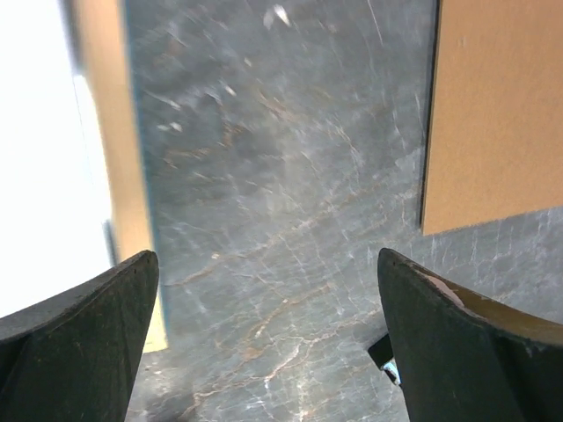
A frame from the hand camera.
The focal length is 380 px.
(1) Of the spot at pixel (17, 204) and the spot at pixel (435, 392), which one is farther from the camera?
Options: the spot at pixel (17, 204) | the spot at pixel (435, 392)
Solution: the spot at pixel (17, 204)
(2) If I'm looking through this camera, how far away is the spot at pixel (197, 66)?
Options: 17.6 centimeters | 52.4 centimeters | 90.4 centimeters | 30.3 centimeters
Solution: 17.6 centimeters
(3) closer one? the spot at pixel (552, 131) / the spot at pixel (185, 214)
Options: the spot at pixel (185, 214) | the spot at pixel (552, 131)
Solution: the spot at pixel (185, 214)
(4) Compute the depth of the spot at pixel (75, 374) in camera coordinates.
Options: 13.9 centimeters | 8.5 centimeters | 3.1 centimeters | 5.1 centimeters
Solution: 8.5 centimeters
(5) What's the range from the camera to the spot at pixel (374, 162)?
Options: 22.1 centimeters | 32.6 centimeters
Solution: 22.1 centimeters
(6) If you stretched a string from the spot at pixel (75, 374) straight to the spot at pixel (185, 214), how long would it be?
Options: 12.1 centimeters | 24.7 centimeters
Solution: 12.1 centimeters
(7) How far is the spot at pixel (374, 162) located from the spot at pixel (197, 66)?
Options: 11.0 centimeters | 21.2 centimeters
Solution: 11.0 centimeters
